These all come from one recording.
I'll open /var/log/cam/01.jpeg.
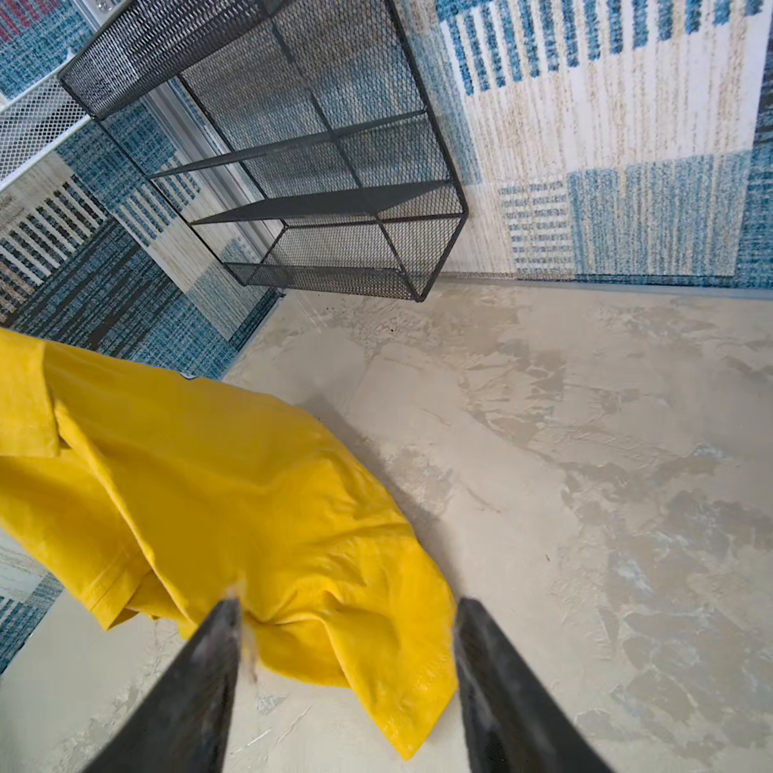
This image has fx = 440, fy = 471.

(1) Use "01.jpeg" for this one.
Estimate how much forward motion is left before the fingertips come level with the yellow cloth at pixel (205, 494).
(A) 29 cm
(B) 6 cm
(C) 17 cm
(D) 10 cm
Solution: C
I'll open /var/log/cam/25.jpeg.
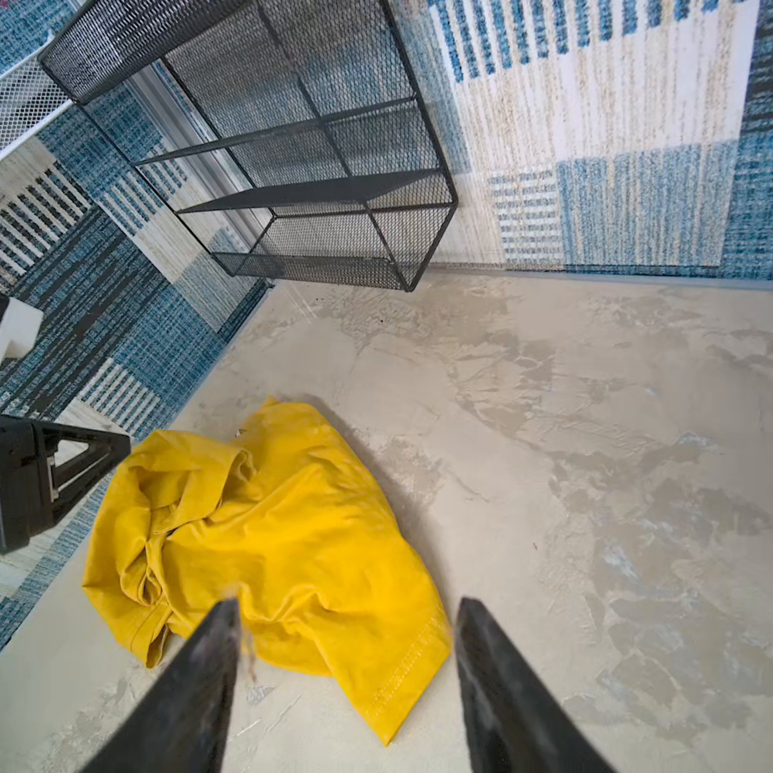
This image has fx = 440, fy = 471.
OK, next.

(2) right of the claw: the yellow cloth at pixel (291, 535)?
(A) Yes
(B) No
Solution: B
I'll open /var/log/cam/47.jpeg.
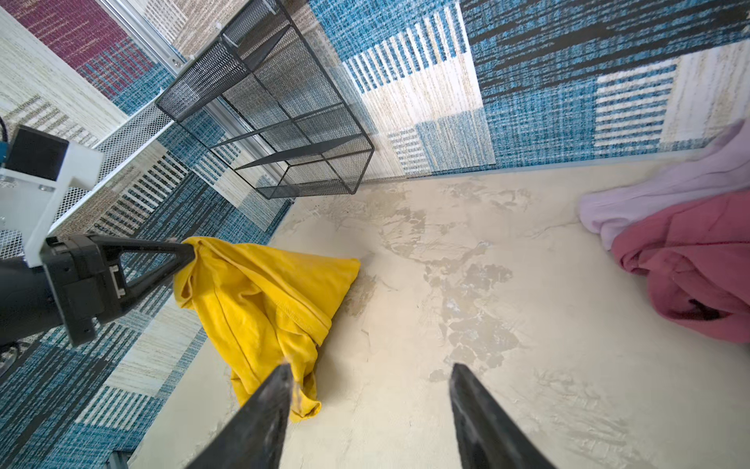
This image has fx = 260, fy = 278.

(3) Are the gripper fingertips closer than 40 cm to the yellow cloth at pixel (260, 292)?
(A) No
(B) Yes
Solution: B
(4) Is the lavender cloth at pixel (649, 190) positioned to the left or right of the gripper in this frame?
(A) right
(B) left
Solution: A
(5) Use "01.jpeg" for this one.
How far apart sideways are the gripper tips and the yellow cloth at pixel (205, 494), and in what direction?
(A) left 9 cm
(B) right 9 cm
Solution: A
